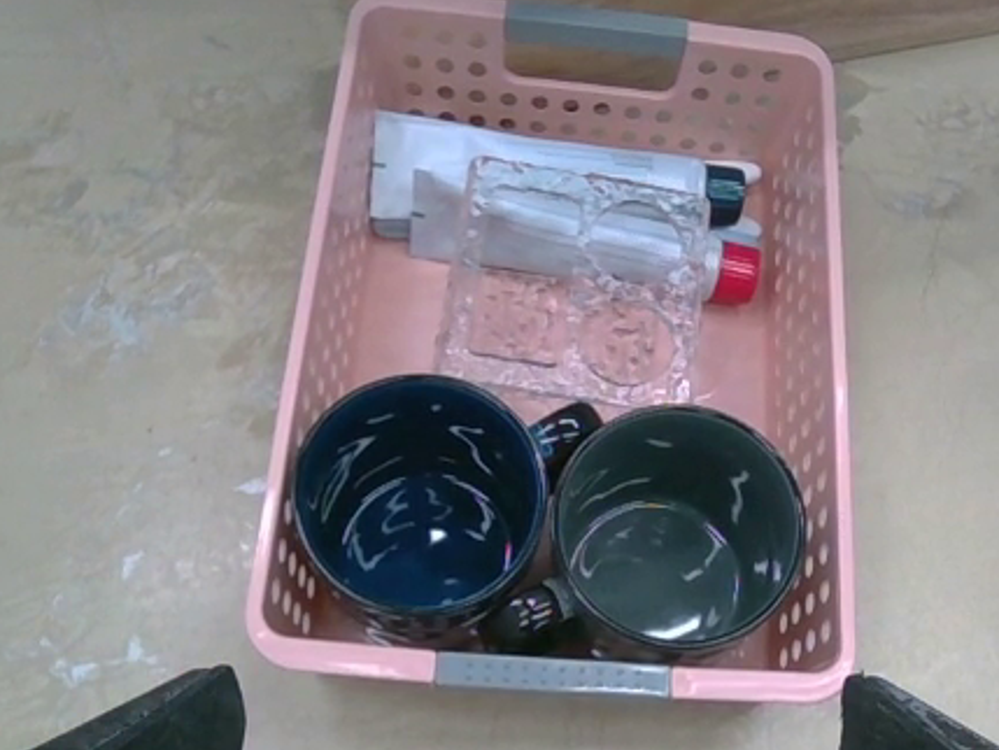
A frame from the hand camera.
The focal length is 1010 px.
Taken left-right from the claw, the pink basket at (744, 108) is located eight centimetres right.
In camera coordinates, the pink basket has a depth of forty-seven centimetres.
